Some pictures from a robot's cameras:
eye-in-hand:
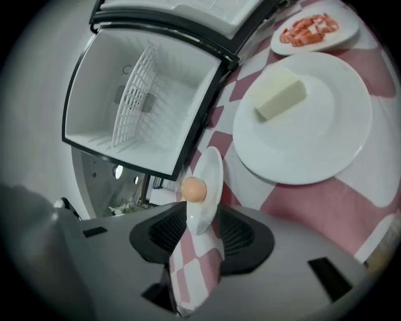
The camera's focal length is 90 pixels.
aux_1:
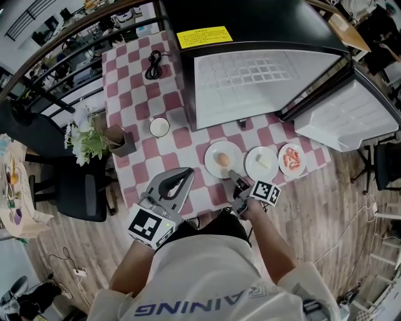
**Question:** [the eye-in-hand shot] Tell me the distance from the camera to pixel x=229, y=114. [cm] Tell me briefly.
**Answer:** Looks like 18.8 cm.

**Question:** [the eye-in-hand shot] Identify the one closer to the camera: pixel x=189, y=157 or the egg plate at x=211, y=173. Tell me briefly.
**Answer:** The egg plate at x=211, y=173.

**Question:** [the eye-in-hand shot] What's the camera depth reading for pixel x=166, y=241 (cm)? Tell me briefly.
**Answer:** Around 7.2 cm.

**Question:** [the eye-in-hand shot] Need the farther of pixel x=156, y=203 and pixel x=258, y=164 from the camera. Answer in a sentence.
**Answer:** I'd go with pixel x=156, y=203.

